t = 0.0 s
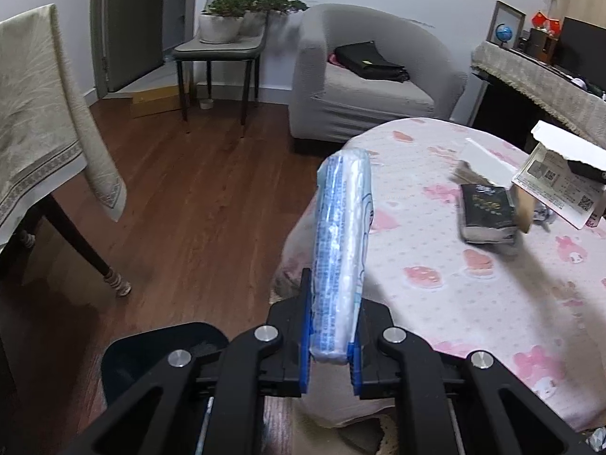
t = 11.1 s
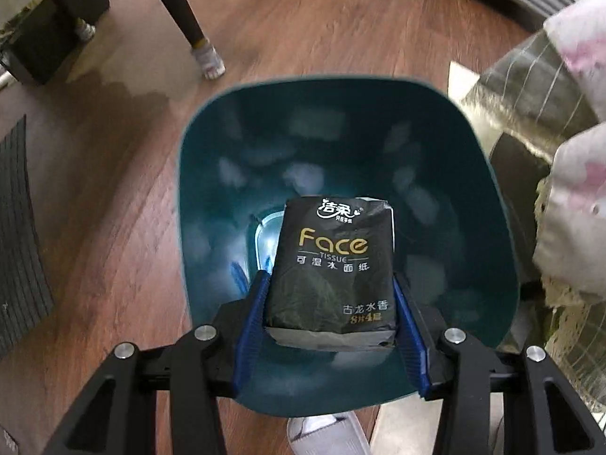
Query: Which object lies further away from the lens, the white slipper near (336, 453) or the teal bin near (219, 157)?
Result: the white slipper
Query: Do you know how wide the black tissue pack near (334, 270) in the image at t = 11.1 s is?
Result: 5.0 centimetres
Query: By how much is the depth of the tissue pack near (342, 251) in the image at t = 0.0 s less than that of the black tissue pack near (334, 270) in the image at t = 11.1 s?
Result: 2.6 centimetres
